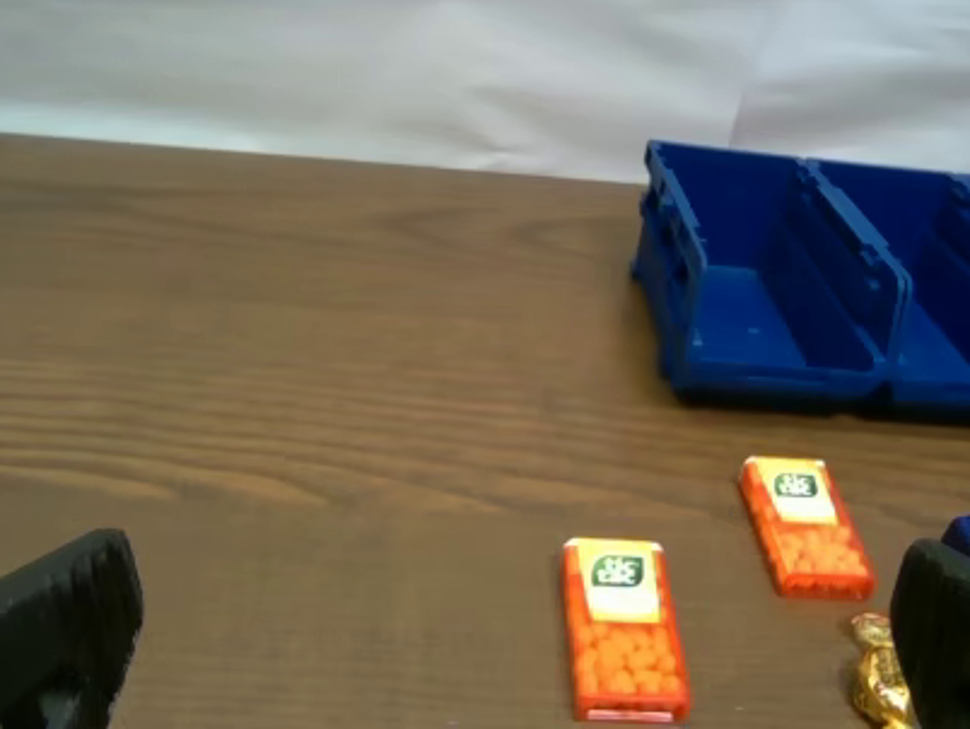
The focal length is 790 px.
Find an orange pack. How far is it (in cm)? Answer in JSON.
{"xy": [626, 645], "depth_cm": 26.5}
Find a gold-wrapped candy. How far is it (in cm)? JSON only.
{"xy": [872, 628], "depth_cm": 29.1}
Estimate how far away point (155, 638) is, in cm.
26.1
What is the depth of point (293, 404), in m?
0.369
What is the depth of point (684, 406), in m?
0.397
